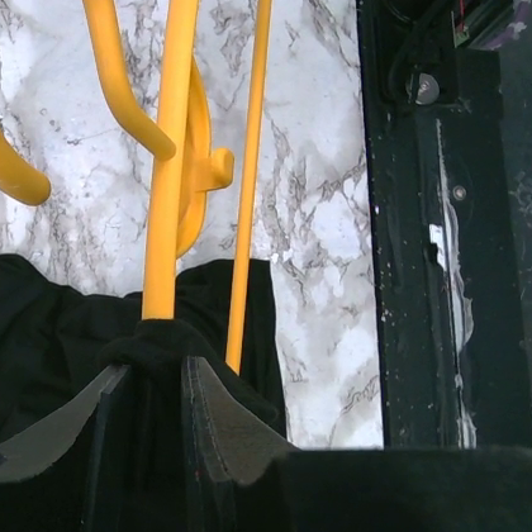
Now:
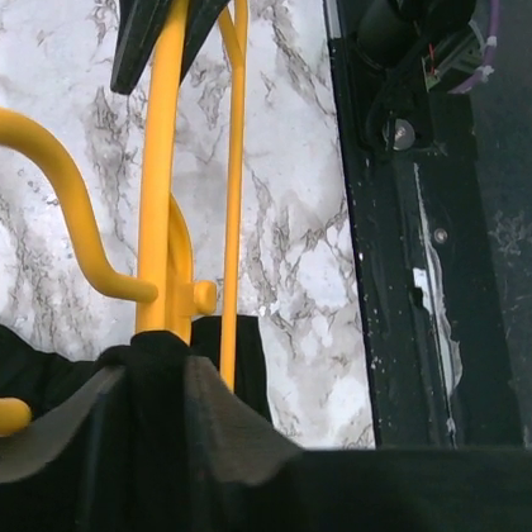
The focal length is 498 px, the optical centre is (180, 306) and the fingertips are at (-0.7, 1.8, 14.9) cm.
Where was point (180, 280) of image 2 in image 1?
[197, 157]
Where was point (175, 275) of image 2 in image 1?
[192, 152]
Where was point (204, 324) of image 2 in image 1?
[215, 267]
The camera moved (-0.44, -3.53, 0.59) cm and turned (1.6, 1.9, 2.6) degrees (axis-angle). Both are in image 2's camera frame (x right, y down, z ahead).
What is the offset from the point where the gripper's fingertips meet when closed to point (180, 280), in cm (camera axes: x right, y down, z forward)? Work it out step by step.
Same point in image 1: (197, 157)
Lens distortion: small
Without the rotation = (197, 157) rotated by (-1.6, -1.9, -2.6) degrees = (174, 172)
Parallax in y = 172 - 280 = -108 px
Pixels from centre = 172 - 306 = -134 px
Depth = (focal length * move down - pixels from centre * move ahead) / parallax = (498 * (-3.53) - (-134) * 0.59) / (-108) = (-1757.94 - (-79.06)) / (-108) = -1678.88 / (-108) = 15.5 cm
Right of the camera = (x - centre x) * depth / focal length = (180 - 180) * 15.5 / 498 = 0.0 cm
Down from the camera = (y - centre y) * depth / focal length = (280 - 306) * 15.5 / 498 = -0.8 cm
From the fingertips = (right, down, depth) - fingertips = (0.0, -0.8, 15.5) - (-0.7, 1.8, 14.9) = (0.7, -2.6, 0.6) cm
Between the fingers? no
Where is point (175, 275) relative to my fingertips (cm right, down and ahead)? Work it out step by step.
Same point in image 1: (192, 152)
Lens distortion: small
Without the rotation = (192, 152) rotated by (-1.6, -1.9, -2.6) degrees = (169, 167)
Parallax in y = 167 - 275 = -108 px
Pixels from centre = 167 - 306 = -139 px
Depth = (focal length * move down - pixels from centre * move ahead) / parallax = (498 * (-3.53) - (-139) * 0.59) / (-108) = (-1757.94 - (-82.01)) / (-108) = -1675.93 / (-108) = 15.5 cm
Right of the camera = (x - centre x) * depth / focal length = (175 - 180) * 15.5 / 498 = -0.2 cm
Down from the camera = (y - centre y) * depth / focal length = (275 - 306) * 15.5 / 498 = -1.0 cm
From the fingertips = (right, down, depth) - fingertips = (-0.2, -1.0, 15.5) - (-0.7, 1.8, 14.9) = (0.5, -2.8, 0.6) cm
Between the fingers? no
